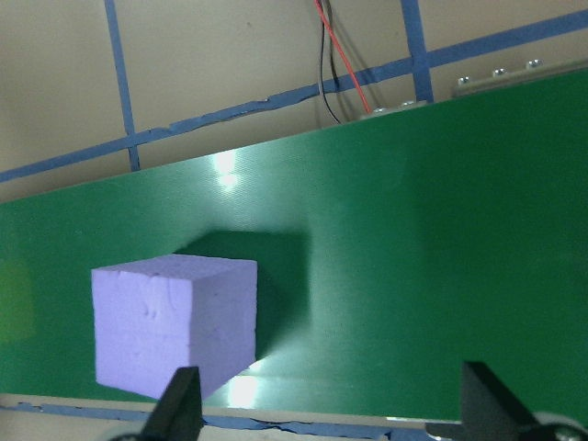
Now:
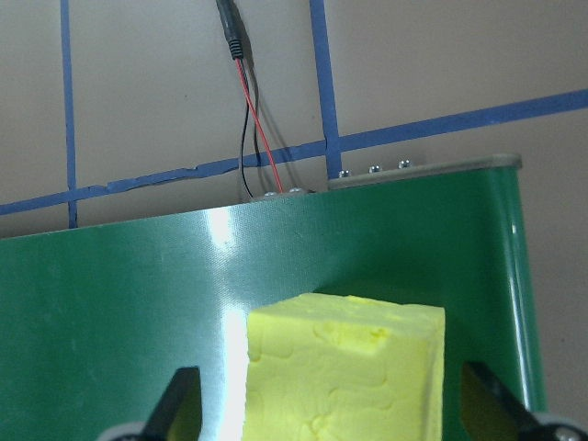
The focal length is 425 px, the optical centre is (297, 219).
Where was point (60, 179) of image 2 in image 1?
[115, 125]
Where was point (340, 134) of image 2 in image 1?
[428, 49]
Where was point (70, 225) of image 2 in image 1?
[133, 171]
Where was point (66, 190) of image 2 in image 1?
[124, 136]
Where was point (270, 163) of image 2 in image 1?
[354, 85]
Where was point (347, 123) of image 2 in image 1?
[436, 36]
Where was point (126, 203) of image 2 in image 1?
[193, 143]
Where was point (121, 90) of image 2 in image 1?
[174, 24]
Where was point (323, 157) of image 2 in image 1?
[410, 75]
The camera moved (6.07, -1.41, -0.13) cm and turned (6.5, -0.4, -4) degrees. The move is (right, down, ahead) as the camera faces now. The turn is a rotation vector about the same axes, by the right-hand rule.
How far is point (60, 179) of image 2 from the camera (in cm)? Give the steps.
In image 1: (115, 125)
Lens distortion: small
With the camera's turn undone = (115, 125) rotated by (-6.5, 0.4, 4) degrees = (127, 163)
Parallax in x = 127 - 60 = 67 px
Pixels from centre = 127 - 297 = -170 px
Depth = (focal length * move right - pixels from centre * move ahead) / parallax = (425 * 6.07 - (-170) * (-0.13)) / 67 = (2579.75 - 22.1) / 67 = 2557.65 / 67 = 38.2 cm
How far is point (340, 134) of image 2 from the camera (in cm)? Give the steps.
In image 1: (428, 49)
Lens distortion: small
With the camera's turn undone = (428, 49) rotated by (-6.5, 0.4, 4) degrees = (436, 112)
Parallax in x = 436 - 340 = 96 px
Pixels from centre = 436 - 297 = 139 px
Depth = (focal length * move right - pixels from centre * move ahead) / parallax = (425 * 6.07 - 139 * (-0.13)) / 96 = (2579.75 - (-18.07)) / 96 = 2597.82 / 96 = 27.1 cm
